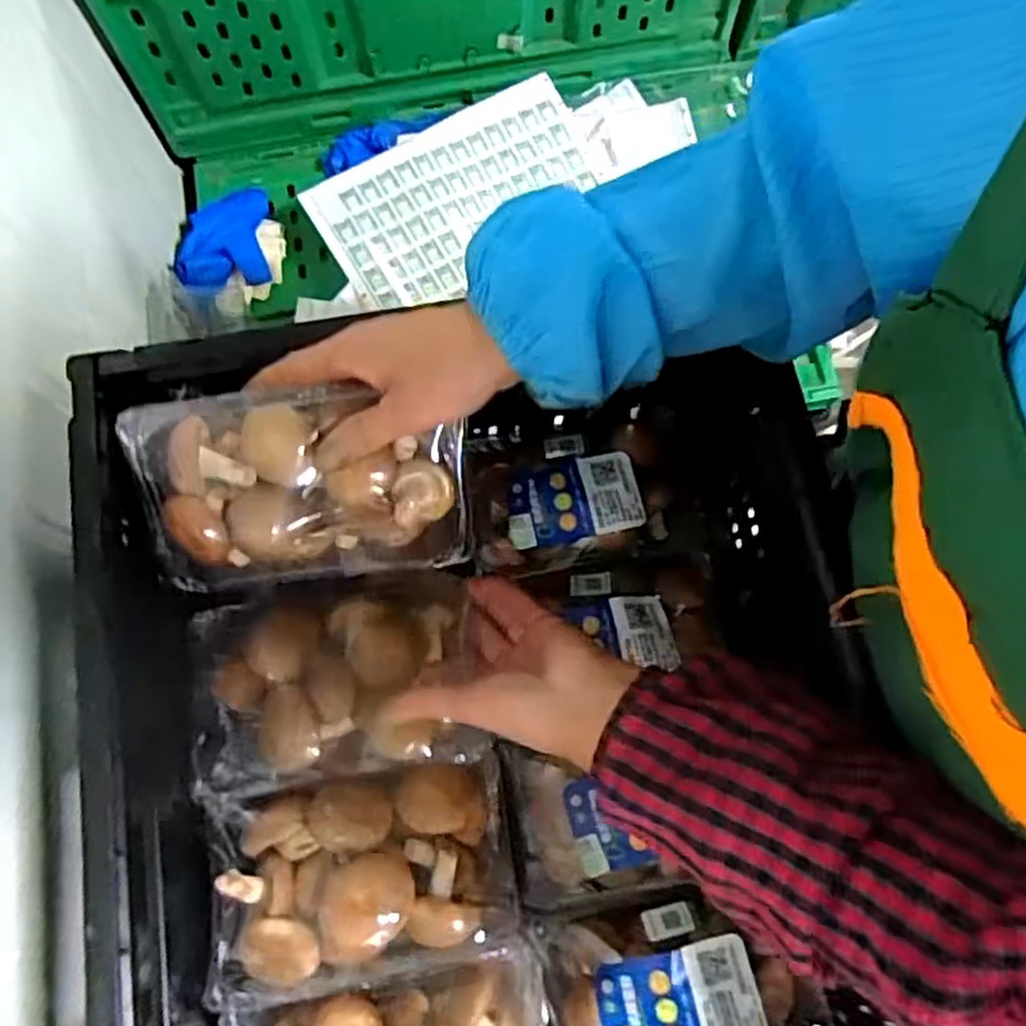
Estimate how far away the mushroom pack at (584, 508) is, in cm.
59.5
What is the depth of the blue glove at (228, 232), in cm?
80.6
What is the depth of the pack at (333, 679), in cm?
49.1
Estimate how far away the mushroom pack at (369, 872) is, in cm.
45.2
